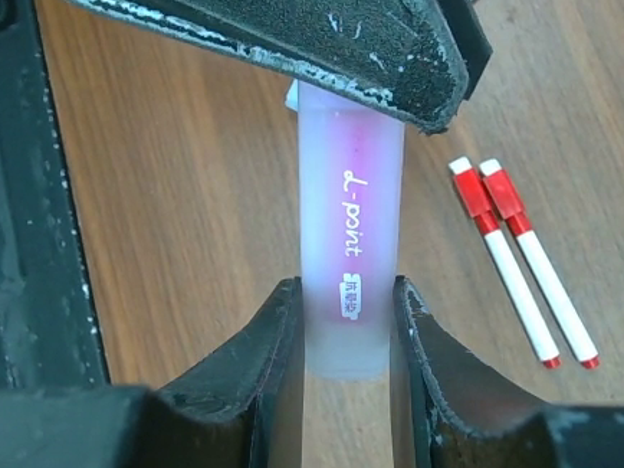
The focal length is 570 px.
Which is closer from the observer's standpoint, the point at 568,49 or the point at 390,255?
the point at 390,255

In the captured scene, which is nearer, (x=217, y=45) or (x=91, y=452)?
(x=91, y=452)

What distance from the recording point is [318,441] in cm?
30.3

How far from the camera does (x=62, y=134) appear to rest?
36.9 cm

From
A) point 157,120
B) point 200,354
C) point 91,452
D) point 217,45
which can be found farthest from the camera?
point 157,120

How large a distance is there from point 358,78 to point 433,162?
8.01 inches

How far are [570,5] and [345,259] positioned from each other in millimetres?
233

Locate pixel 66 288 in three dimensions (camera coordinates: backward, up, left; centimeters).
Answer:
(-35.4, -3.3, 14.8)

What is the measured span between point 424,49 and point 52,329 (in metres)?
0.324

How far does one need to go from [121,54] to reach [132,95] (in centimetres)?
2.9

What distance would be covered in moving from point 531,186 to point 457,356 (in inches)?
8.36

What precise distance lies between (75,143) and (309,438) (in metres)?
0.230

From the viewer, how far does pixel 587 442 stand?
1.27 inches

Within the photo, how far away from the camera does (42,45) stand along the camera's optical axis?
380 millimetres

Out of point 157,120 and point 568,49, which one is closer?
point 568,49

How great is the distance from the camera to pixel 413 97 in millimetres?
101

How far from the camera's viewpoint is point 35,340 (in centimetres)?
35.6

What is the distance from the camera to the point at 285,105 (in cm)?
32.5

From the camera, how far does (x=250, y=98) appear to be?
0.331 m

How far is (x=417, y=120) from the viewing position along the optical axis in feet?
0.337

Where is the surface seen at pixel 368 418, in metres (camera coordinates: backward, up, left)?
(-0.296, -0.096, -0.030)

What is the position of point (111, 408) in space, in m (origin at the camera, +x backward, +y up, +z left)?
(-0.039, -0.012, 0.013)

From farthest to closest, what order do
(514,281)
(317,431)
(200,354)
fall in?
(200,354), (317,431), (514,281)
